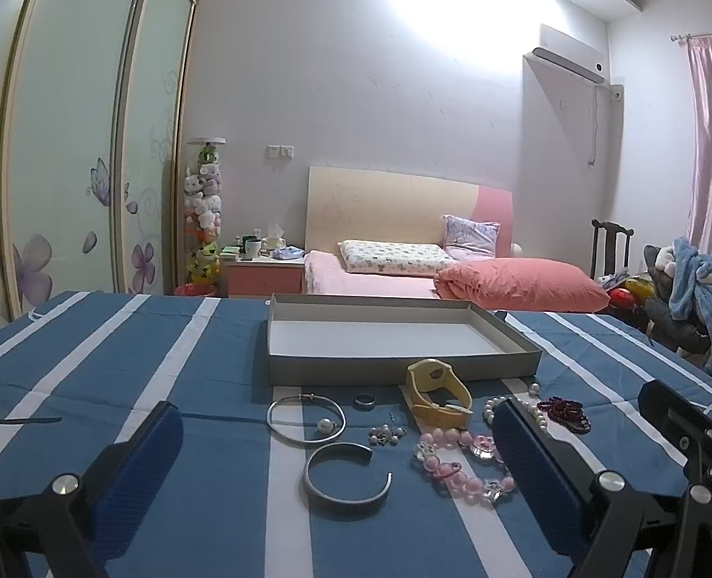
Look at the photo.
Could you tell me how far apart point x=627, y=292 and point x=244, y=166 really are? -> 2.68 m
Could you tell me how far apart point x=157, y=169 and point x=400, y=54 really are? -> 1.77 m
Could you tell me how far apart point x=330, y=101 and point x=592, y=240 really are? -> 2.51 m
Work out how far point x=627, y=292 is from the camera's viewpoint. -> 2.02 m
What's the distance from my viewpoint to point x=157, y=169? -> 1.87 m
